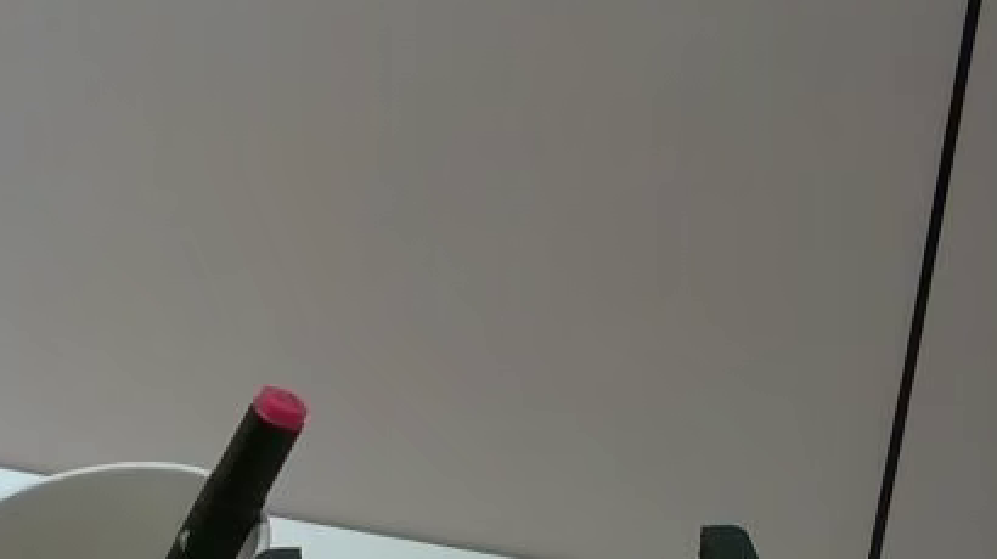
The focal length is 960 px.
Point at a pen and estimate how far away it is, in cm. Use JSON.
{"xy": [224, 516], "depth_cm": 25.7}
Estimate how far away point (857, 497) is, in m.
0.38
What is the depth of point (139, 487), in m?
0.29
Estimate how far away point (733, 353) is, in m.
0.37
